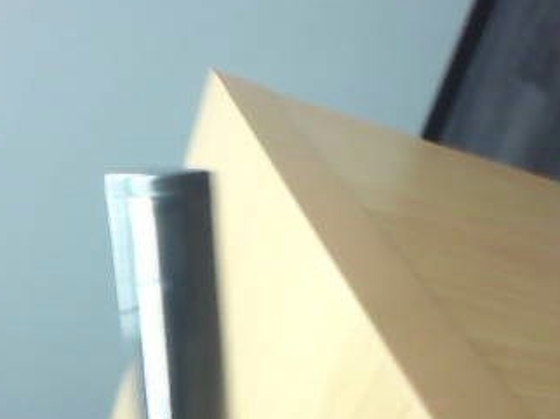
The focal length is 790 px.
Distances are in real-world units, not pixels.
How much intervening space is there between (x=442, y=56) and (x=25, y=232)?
0.911 metres

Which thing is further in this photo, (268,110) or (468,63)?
(468,63)

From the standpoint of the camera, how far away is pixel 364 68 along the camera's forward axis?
163.8 centimetres

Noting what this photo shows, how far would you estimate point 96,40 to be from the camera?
149.0cm

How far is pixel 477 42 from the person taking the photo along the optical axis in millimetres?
1690

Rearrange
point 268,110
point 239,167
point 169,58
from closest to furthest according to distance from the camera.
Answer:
point 239,167 < point 268,110 < point 169,58

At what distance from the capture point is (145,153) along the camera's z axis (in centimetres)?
157.5

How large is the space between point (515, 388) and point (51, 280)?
1.472m

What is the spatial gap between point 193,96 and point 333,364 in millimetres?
1348

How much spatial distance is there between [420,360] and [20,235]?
1.436 metres

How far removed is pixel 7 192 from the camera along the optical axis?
1.524 m

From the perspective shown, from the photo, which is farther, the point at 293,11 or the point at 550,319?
the point at 293,11

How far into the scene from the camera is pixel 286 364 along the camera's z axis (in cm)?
29.8

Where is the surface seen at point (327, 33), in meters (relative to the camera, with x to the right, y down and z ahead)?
(0.096, -0.344, 1.599)

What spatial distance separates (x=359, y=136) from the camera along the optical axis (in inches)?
20.05

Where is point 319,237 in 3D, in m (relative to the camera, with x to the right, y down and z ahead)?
(0.015, 0.010, 0.297)

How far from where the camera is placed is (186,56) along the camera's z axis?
60.66 inches

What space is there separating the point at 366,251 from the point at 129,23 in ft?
4.216

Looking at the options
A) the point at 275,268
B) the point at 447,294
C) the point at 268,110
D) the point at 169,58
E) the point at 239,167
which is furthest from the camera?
the point at 169,58

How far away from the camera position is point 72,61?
1.488 metres

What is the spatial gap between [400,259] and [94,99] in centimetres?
129.5

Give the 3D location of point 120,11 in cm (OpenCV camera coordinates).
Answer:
(-28.4, -35.4, 148.7)

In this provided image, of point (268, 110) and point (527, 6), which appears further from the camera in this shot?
point (527, 6)
